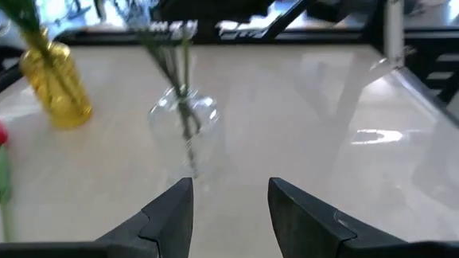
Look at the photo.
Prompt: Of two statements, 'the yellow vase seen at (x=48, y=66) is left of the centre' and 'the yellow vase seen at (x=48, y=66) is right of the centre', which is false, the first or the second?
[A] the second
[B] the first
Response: A

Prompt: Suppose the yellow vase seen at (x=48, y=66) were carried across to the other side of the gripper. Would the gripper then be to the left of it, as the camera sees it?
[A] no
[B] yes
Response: B

